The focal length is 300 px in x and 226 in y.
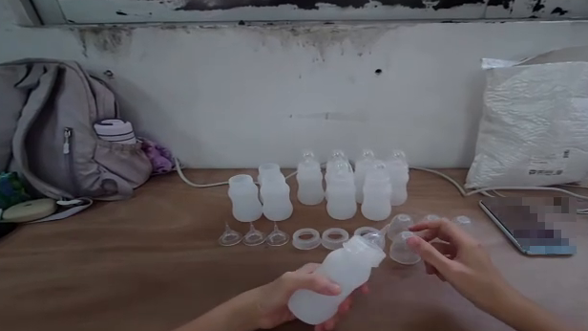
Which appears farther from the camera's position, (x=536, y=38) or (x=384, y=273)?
(x=536, y=38)

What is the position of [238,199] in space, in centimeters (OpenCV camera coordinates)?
(-9.0, 7.4, 53.1)

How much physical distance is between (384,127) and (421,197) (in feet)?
0.705

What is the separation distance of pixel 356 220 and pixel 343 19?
1.727ft

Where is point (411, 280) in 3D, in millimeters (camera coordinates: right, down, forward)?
(156, 199, 392)

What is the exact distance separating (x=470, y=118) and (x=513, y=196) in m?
0.227

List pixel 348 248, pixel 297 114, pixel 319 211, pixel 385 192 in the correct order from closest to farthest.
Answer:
pixel 348 248 → pixel 385 192 → pixel 319 211 → pixel 297 114

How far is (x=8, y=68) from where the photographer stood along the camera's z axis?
654 millimetres

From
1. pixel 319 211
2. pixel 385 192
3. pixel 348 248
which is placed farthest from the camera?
pixel 319 211

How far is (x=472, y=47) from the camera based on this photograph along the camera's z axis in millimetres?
536

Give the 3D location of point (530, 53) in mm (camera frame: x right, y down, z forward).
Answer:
(465, -291, 529)

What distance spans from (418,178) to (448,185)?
0.237ft

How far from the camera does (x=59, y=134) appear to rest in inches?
25.39

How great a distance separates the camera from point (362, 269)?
0.303 metres

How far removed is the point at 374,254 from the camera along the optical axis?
0.986 feet

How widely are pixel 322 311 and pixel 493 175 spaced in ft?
1.546

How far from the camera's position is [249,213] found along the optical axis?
1.783 feet

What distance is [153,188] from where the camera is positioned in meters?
0.740

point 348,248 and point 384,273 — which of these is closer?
point 348,248

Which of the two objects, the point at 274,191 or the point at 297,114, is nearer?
the point at 274,191

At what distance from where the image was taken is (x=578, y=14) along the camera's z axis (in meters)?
0.547

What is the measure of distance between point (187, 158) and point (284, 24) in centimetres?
47.4

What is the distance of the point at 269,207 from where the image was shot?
54.2 cm
